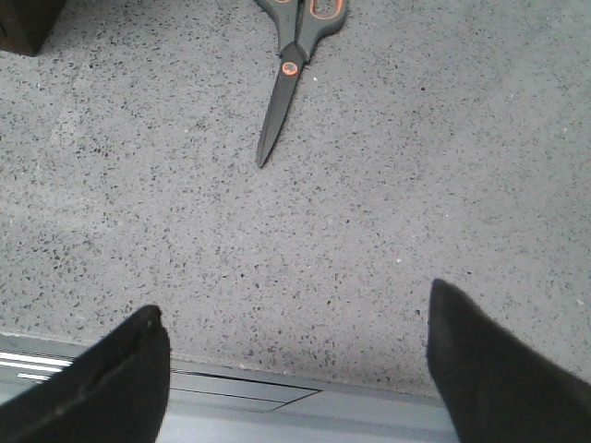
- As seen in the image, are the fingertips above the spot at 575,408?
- Yes.
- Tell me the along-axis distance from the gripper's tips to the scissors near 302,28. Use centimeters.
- Approximately 26.8 cm.
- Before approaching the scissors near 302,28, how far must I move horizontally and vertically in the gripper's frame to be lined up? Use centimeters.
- Right 0.2 cm, then up 7.9 cm.
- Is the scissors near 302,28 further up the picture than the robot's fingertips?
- Yes.
